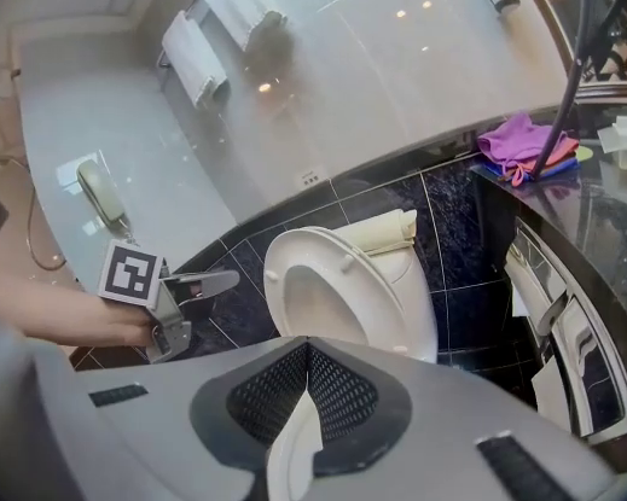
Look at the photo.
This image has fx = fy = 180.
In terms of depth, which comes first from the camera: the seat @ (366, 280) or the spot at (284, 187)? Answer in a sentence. The seat @ (366, 280) is nearer the lens.
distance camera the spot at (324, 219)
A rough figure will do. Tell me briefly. About 573 millimeters from the camera.
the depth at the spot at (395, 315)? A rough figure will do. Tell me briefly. Approximately 355 millimeters.
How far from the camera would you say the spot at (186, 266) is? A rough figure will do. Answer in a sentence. That's 540 millimeters.
